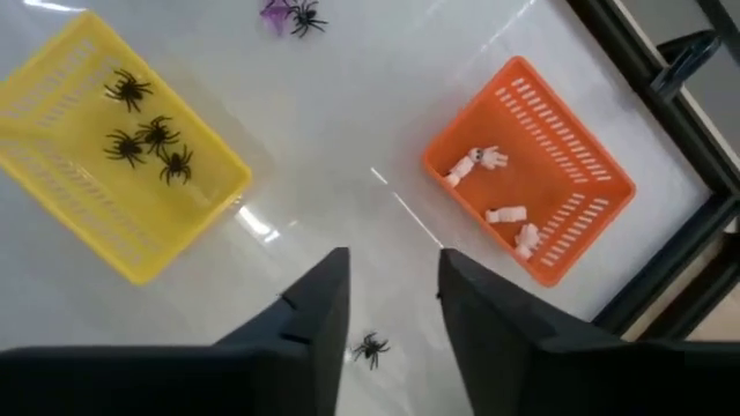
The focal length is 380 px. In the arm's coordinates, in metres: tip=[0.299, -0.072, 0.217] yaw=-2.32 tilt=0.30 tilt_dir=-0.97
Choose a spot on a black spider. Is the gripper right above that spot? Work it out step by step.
Black spider: at (370, 347)
Going straight down, the gripper lands at: (363, 210)
Gap right in the image: about 0.007 m
Gap up in the image: about -0.126 m
Image right, in the arm's axes = (cos(yaw), sin(yaw)) = (cos(-2.32), sin(-2.32)) = (-0.681, -0.732)
Image up, in the arm's axes = (-sin(yaw), cos(yaw)) = (0.732, -0.681)
Move = gap right * image right + gap up * image up = 0.007 * (-0.681, -0.732) + (-0.126) * (0.732, -0.681) = (-0.097, 0.081) m
Target = tip + move = (0.299, -0.072) + (-0.097, 0.081) = (0.202, 0.009) m
Length of the move = sqrt((-0.097)^2 + 0.081^2) = 0.126 m
Lined up (within 0.02 m)? 0.126 >= 0.02, so no
